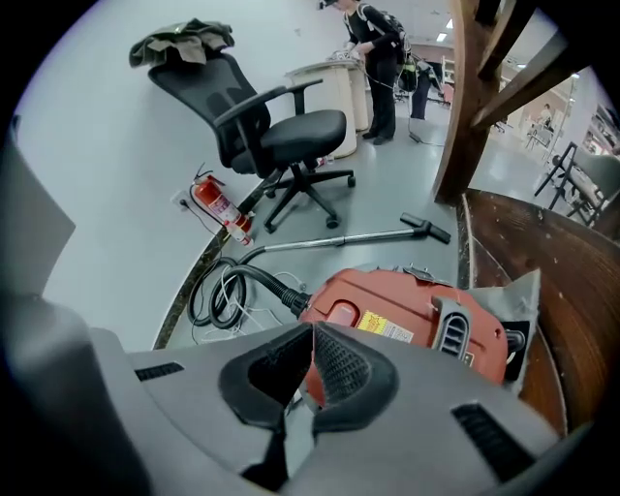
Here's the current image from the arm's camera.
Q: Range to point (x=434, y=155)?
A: The camera is 940 mm from point (x=434, y=155).
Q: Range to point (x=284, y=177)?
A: The camera is 1185 mm from point (x=284, y=177).
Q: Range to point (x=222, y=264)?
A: The camera is 876 mm from point (x=222, y=264).
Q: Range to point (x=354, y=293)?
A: The camera is 175 mm from point (x=354, y=293).
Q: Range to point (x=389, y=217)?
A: The camera is 741 mm from point (x=389, y=217).
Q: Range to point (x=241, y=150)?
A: The camera is 593 mm from point (x=241, y=150).
